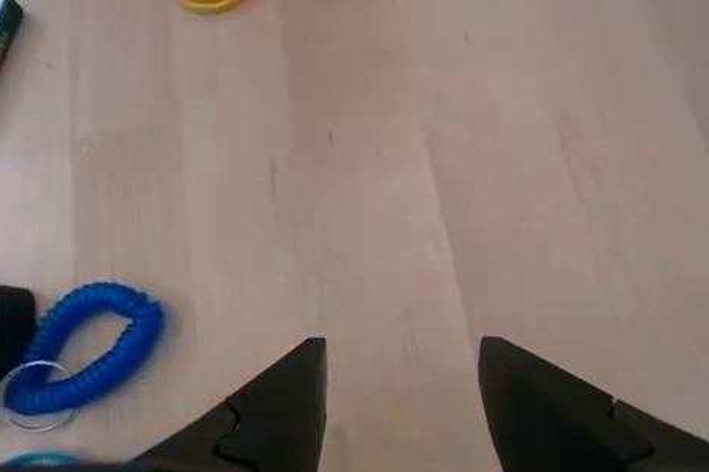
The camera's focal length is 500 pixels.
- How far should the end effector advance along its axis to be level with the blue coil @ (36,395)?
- About 2.0 in
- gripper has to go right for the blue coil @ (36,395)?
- No
